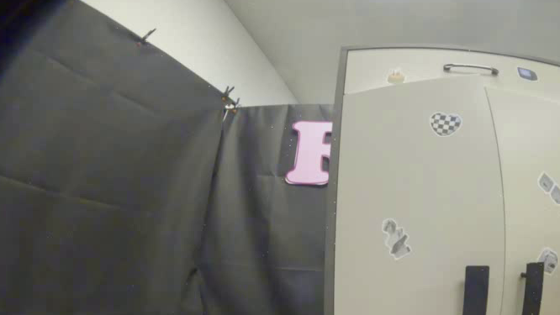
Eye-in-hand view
What's farther from the viewpoint: the spot at 432,35 or the spot at 261,149?
=> The spot at 432,35 is more distant.
What's the distance to the spot at 146,169 from the camera position in m?
=> Looks like 0.95 m.
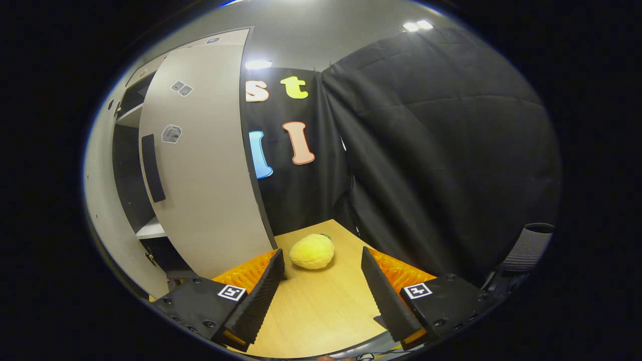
What's farther from the viewpoint: the spot at 242,286 or the spot at 428,230?
=> The spot at 428,230 is more distant.
What's the distance to the spot at 248,254 from the camera position in m?
=> Looks like 0.40 m.
